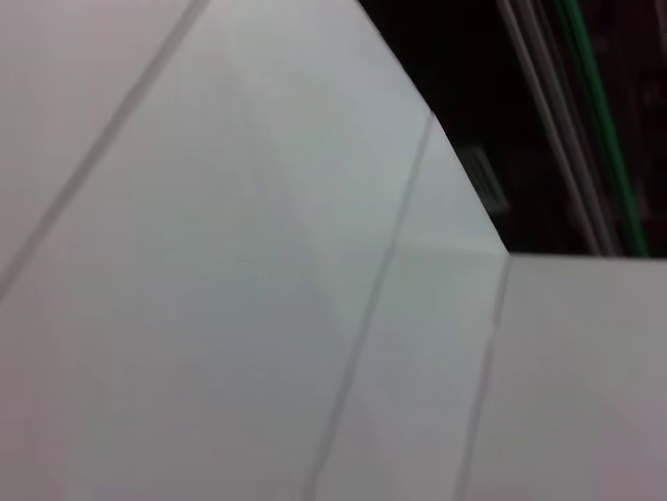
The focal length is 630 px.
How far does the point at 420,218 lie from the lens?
3.115 feet

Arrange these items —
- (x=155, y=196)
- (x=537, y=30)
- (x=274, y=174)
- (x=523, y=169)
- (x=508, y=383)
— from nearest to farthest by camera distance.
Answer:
(x=155, y=196) < (x=274, y=174) < (x=508, y=383) < (x=537, y=30) < (x=523, y=169)

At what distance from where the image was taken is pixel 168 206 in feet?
1.871

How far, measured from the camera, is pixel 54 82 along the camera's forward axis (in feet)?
1.611

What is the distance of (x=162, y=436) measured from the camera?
553 millimetres

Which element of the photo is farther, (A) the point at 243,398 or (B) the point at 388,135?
(B) the point at 388,135

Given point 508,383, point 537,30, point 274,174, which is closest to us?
point 274,174

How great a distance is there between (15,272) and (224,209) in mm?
213

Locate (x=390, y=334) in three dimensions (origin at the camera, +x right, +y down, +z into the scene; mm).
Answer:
(87, 110, 861)

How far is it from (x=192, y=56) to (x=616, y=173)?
275.0cm

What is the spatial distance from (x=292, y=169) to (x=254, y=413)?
26.8cm

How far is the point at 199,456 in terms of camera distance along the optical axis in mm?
585

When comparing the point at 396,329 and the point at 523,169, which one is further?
the point at 523,169

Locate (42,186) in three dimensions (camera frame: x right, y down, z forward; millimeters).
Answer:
(-212, -50, 478)

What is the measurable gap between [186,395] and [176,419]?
2.2 centimetres

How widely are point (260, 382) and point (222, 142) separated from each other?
0.806 feet

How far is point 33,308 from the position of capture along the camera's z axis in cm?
47.1

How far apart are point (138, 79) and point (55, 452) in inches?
12.20

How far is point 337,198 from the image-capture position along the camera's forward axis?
2.552ft

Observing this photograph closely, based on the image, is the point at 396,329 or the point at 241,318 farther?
the point at 396,329

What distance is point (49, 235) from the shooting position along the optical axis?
48.1cm

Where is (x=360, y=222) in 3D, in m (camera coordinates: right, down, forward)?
(0.043, -0.039, 0.817)

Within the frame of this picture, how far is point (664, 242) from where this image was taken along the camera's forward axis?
3448 millimetres
